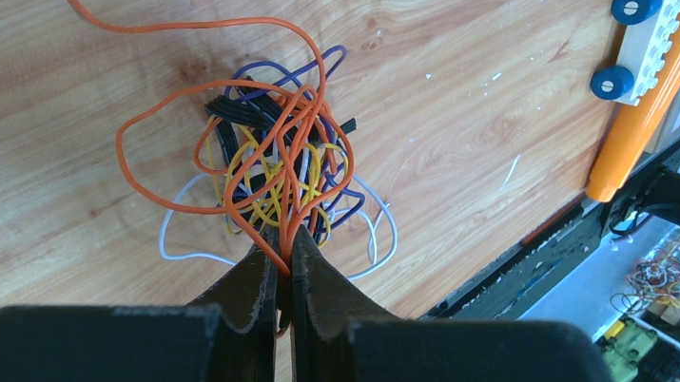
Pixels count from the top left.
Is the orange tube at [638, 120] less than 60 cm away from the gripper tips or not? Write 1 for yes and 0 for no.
1

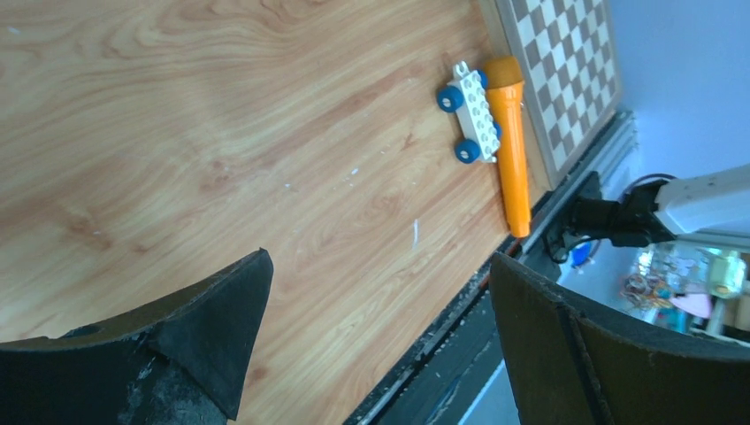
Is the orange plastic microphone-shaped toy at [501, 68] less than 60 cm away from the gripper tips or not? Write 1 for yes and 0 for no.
1

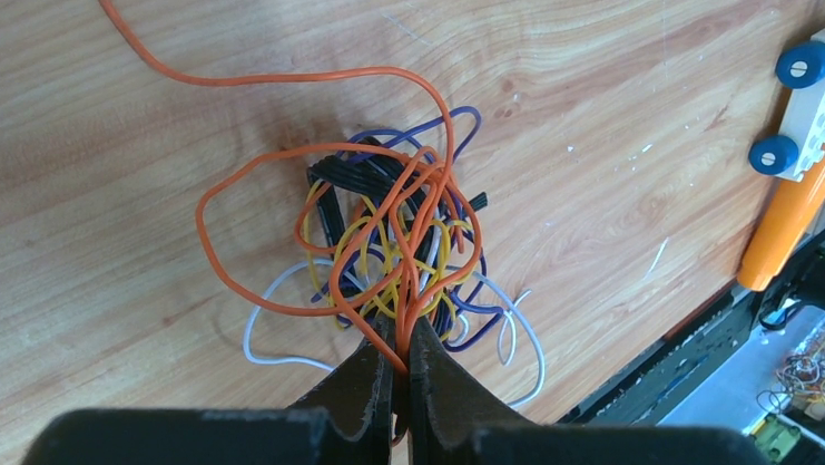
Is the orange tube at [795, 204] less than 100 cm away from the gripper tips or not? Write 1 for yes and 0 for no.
1

